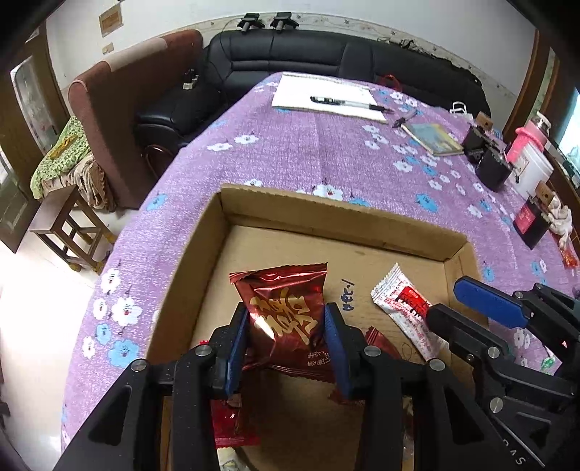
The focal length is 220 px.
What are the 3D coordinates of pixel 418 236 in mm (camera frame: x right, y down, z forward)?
(100, -10, 147)

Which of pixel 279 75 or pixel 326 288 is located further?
pixel 279 75

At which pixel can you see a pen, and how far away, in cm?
(348, 103), 31.2 cm

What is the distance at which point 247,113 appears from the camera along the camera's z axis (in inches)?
10.81

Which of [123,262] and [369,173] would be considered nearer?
[123,262]

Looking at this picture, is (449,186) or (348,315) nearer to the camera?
(348,315)

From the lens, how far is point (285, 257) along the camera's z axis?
16.2cm

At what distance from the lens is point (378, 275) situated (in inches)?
6.17

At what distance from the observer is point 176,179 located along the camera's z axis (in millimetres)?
196

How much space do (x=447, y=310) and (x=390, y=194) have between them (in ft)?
0.468

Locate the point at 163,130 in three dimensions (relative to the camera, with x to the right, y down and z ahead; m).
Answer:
(-0.581, -0.564, 0.824)

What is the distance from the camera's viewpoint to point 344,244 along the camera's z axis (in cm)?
16.9

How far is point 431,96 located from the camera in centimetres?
87.4

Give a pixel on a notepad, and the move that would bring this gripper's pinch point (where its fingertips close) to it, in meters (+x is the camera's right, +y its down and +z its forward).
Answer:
(327,92), offset (0.074, -0.322, 0.199)

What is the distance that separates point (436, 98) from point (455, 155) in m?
1.137

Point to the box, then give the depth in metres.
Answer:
[337, 213], 0.148 metres

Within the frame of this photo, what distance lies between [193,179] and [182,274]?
114 mm

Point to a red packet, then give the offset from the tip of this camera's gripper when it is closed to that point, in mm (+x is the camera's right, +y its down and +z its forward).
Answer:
(286, 312), offset (0, -4, -25)

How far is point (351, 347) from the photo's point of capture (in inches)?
3.06

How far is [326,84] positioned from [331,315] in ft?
1.464

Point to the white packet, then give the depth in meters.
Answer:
[402,308], 0.130 meters

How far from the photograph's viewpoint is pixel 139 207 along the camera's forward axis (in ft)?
3.636
